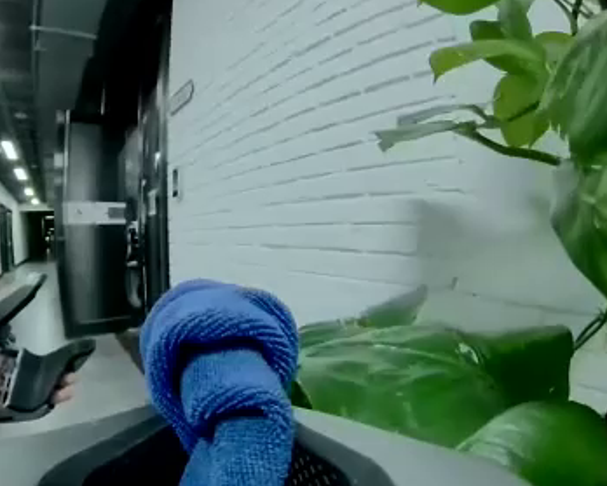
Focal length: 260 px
For the spot at pixel [178, 208] and the spot at pixel [372, 93], which is farther from the camera?
Answer:
The spot at pixel [178, 208]
Give the 3D distance separating the spot at pixel [178, 208] and the spot at pixel [126, 241]. I need it in feet.
Answer:
6.0 ft
The spot at pixel [166, 58] or the spot at pixel [306, 143]: which one is nearer the camera?
Answer:
The spot at pixel [306, 143]
What is the range offset of the spot at pixel [18, 67] behind the spot at pixel [241, 47]? I need it in feet.
Answer:
2.1 ft
Say the depth of the spot at pixel [126, 241]. I need it in feet.
Answer:
8.3 ft
Checking: how far is the spot at pixel [372, 93] from the spot at pixel [166, 58]? I need it in feet.
Answer:
4.8 ft
